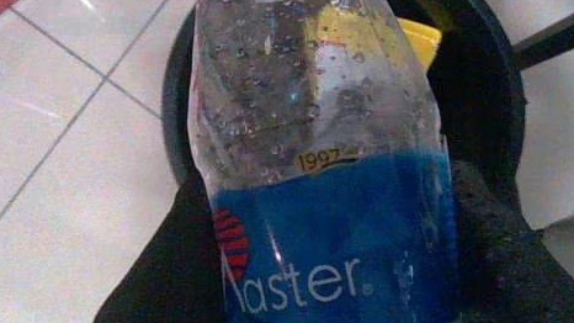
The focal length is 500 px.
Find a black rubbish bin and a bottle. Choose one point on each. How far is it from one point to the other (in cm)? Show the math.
Black rubbish bin: at (474, 74), depth ≈ 38.7 cm
Bottle: at (318, 148), depth ≈ 7.2 cm
Difference across the image ≈ 15.4 cm
Depth difference = 38.7 − 7.2 = 31.5 cm
Straight-line distance = √(difference across the image² + depth difference²) = √(15.4² + 31.5²) = 35.1 cm
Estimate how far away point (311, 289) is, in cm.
6.8
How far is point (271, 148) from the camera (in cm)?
7.5
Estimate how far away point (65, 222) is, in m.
0.538
